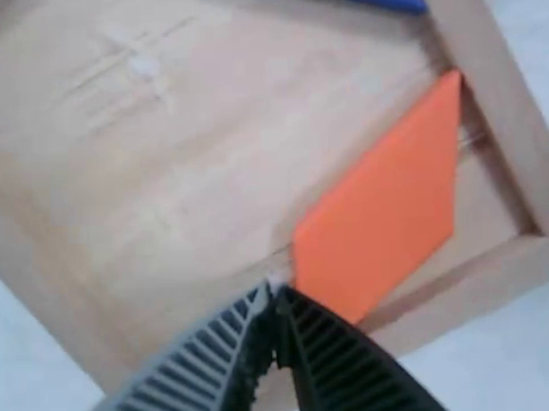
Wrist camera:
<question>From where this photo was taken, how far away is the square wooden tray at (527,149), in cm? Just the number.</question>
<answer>11.1</answer>
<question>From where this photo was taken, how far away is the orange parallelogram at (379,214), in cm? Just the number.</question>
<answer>11.4</answer>
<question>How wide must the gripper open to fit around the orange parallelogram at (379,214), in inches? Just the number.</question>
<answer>1.1</answer>
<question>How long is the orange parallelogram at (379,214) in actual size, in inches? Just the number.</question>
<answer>1.9</answer>
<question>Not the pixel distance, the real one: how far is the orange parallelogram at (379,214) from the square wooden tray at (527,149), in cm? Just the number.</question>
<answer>3.4</answer>
